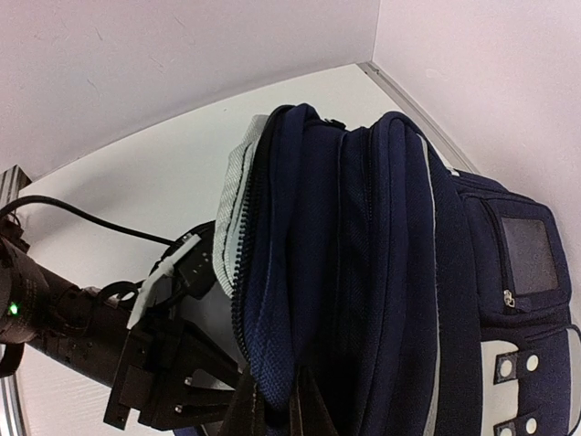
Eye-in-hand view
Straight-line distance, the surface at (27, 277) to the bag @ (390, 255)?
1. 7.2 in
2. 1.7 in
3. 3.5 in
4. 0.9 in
1
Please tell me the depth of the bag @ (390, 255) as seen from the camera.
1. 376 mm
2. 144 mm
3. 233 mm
2
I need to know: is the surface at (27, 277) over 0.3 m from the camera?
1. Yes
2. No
2
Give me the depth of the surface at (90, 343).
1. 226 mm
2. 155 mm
2
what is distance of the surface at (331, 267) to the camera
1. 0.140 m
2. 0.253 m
1
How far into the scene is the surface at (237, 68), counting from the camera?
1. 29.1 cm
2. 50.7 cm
2
